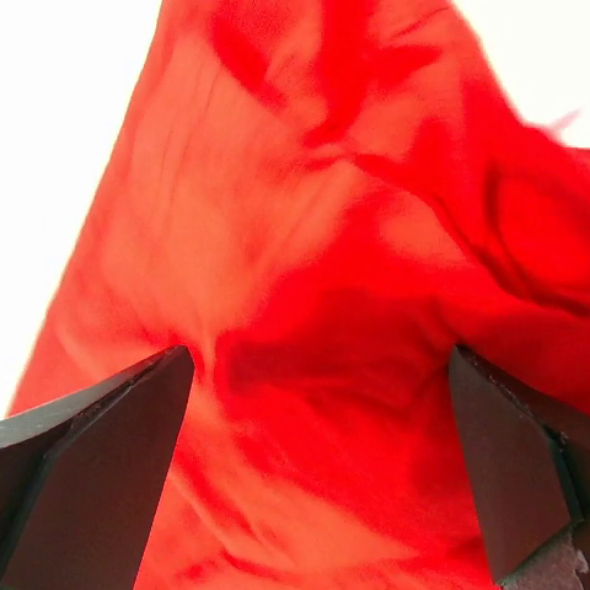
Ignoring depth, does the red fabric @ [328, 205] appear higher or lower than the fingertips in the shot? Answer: Higher.
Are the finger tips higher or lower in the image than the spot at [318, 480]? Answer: Higher.
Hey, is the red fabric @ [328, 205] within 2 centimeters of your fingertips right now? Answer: No.
